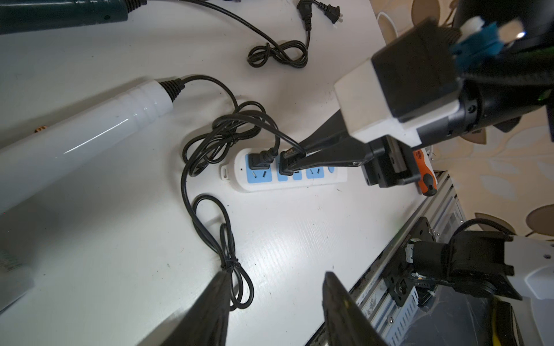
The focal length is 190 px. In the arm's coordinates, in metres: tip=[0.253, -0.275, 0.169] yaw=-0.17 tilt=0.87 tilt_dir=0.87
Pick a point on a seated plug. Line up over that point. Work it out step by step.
Seated plug: at (257, 160)
Where the gripper would land: (209, 249)
Error right in the image ≈ 0.040 m
Error up in the image ≈ 0.094 m
Image right, in the arm's axes = (cos(yaw), sin(yaw)) = (cos(-0.17), sin(-0.17)) = (0.986, -0.169)
Image up, in the arm's axes = (-sin(yaw), cos(yaw)) = (0.169, 0.986)
Move = error right · image right + error up · image up = 0.040 · (0.986, -0.169) + 0.094 · (0.169, 0.986) = (0.055, 0.086) m
Goal = tip + move = (0.253, -0.275) + (0.055, 0.086) = (0.308, -0.189) m
Distance to move = √(0.055² + 0.086²) = 0.102 m
Already lined up (within 0.02 m)? 0.102 ≥ 0.02, so no
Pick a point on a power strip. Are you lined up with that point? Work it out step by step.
Power strip: at (270, 186)
Where the gripper would land: (209, 249)
Error right in the image ≈ 0.062 m
Error up in the image ≈ 0.069 m
Image right, in the arm's axes = (cos(yaw), sin(yaw)) = (cos(-0.17), sin(-0.17)) = (0.986, -0.169)
Image up, in the arm's axes = (-sin(yaw), cos(yaw)) = (0.169, 0.986)
Move = error right · image right + error up · image up = 0.062 · (0.986, -0.169) + 0.069 · (0.169, 0.986) = (0.073, 0.058) m
Goal = tip + move = (0.253, -0.275) + (0.073, 0.058) = (0.326, -0.217) m
Distance to move = √(0.073² + 0.058²) = 0.093 m
Lined up (within 0.02 m)? 0.093 ≥ 0.02, so no
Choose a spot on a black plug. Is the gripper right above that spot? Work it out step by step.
Black plug: at (286, 163)
Where the gripper would land: (209, 249)
Error right in the image ≈ 0.067 m
Error up in the image ≈ 0.090 m
Image right, in the arm's axes = (cos(yaw), sin(yaw)) = (cos(-0.17), sin(-0.17)) = (0.986, -0.169)
Image up, in the arm's axes = (-sin(yaw), cos(yaw)) = (0.169, 0.986)
Move = error right · image right + error up · image up = 0.067 · (0.986, -0.169) + 0.090 · (0.169, 0.986) = (0.081, 0.077) m
Goal = tip + move = (0.253, -0.275) + (0.081, 0.077) = (0.334, -0.198) m
Distance to move = √(0.081² + 0.077²) = 0.112 m
Lined up (within 0.02 m)? 0.112 ≥ 0.02, so no
